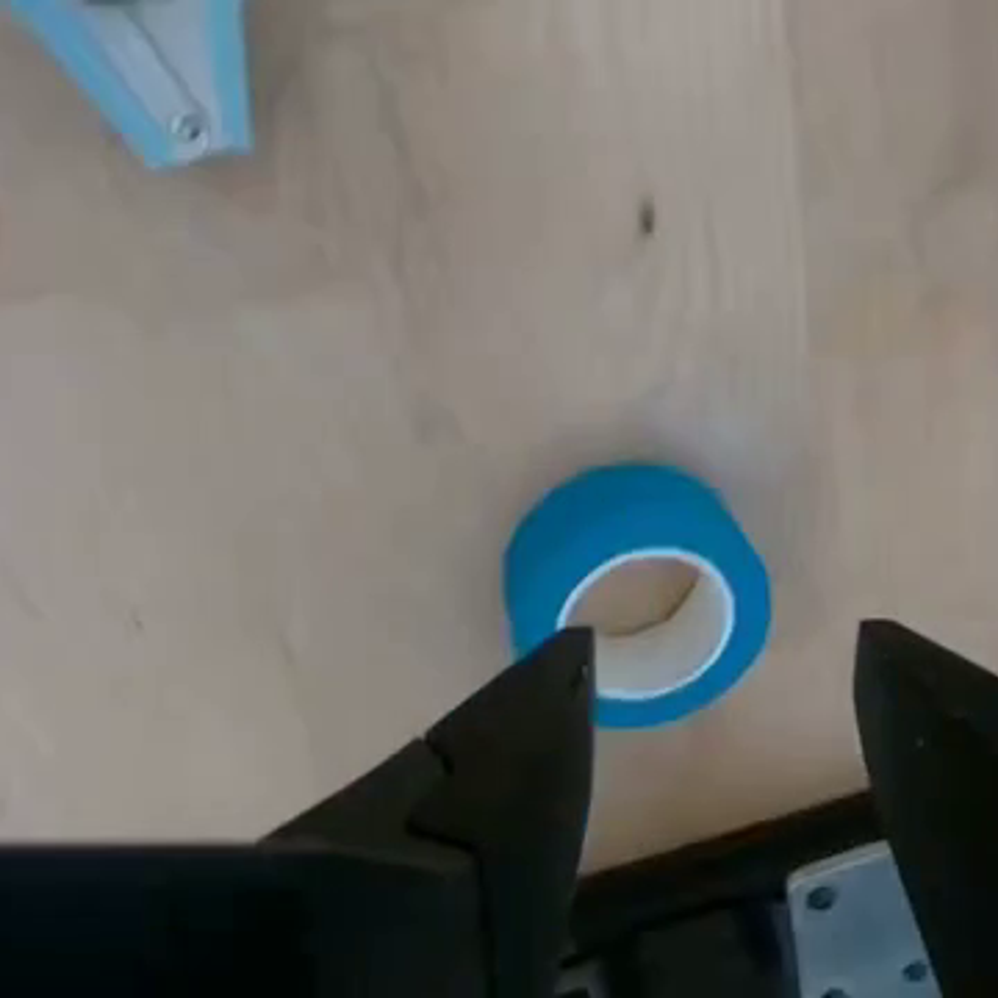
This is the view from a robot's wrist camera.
How far past the fingertips, in the pointing direction, is the blue tape at (638,589), in centimetres?
=> 11.5
teleop check: sideways distance from claw to the blue tape at (638,589), in centimetres?
=> left: 0.9
